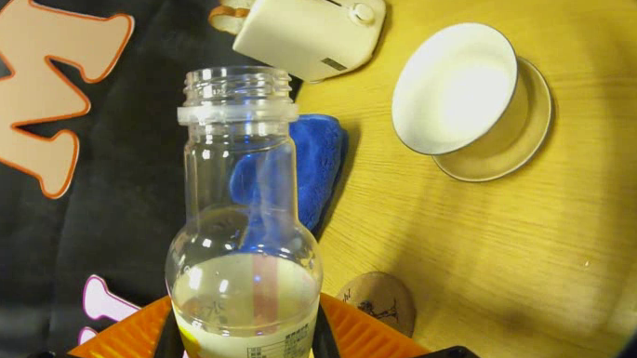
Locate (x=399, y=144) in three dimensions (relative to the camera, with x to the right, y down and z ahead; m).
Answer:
(0.067, -0.031, 0.236)

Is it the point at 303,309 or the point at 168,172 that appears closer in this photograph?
the point at 303,309

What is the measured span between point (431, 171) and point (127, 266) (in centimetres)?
45.6

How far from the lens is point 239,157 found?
91 millimetres

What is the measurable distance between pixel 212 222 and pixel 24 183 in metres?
0.467

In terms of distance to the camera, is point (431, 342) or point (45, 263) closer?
point (431, 342)

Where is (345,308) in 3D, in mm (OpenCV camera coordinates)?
(15, 66, 124)

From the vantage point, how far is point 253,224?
95 millimetres

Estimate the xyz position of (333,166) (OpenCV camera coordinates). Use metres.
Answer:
(0.015, -0.013, 0.285)

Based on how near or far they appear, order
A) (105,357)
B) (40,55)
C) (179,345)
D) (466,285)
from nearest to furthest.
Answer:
(105,357)
(179,345)
(466,285)
(40,55)

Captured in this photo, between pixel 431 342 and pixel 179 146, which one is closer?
pixel 431 342

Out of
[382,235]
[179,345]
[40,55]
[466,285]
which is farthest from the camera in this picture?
[40,55]

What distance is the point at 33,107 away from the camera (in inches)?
11.96

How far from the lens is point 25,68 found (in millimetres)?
281

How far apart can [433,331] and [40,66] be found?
622mm

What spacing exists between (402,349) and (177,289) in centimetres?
8.6

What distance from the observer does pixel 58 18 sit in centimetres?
30.4

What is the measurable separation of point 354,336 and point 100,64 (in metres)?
0.518

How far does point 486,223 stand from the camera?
0.463 feet

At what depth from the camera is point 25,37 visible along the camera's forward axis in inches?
10.69

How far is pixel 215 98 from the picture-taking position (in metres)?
0.087

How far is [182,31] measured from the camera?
1.286 ft
